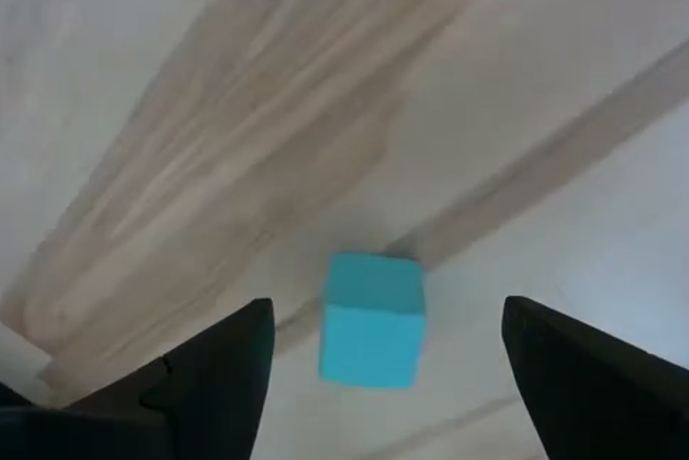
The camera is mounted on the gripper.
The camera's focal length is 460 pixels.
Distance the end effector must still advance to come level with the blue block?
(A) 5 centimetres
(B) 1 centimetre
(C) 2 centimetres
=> (C)
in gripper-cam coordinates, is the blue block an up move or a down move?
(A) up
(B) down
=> (B)
